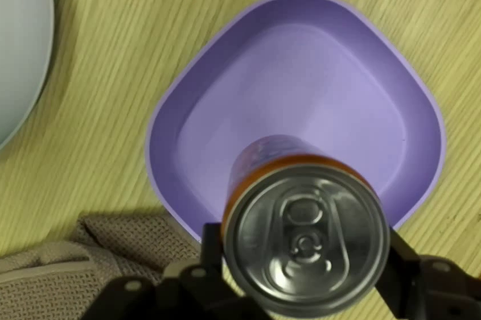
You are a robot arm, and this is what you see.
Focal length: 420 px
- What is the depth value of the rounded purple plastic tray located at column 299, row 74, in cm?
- Depth: 30.2 centimeters.
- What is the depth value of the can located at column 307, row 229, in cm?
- Depth: 14.4 centimeters.
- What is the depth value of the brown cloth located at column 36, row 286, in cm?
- Depth: 32.6 centimeters.
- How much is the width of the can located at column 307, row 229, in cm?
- I'd say 5.7 centimeters.
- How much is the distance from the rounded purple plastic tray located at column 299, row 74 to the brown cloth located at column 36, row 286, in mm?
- 257 millimeters or so.
